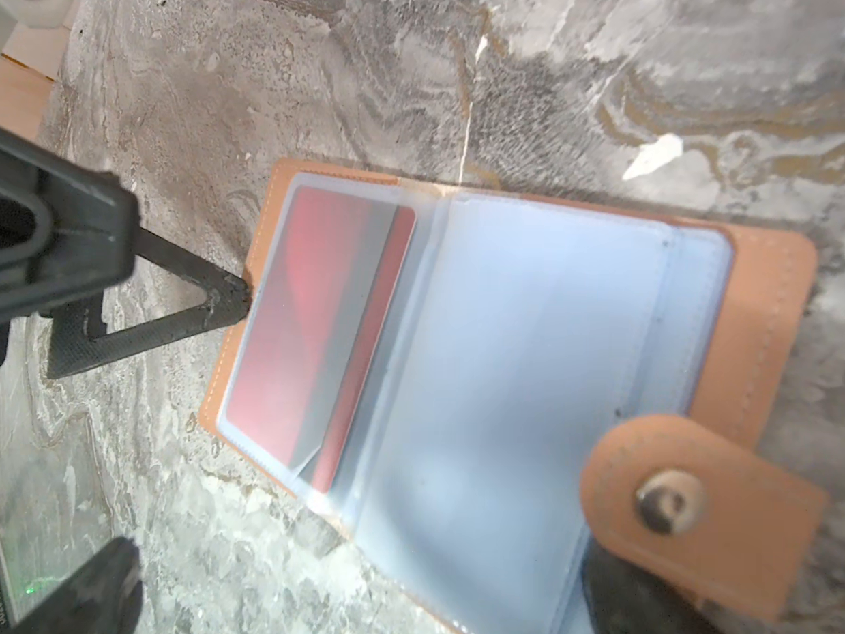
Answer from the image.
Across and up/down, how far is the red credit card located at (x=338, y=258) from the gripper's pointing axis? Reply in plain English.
Move the gripper 1.0 centimeters to the left and 3.3 centimeters up.
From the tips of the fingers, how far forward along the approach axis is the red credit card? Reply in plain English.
7.8 centimeters along the approach axis.
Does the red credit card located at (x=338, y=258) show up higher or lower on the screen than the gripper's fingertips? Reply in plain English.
The red credit card located at (x=338, y=258) is higher in the photo.
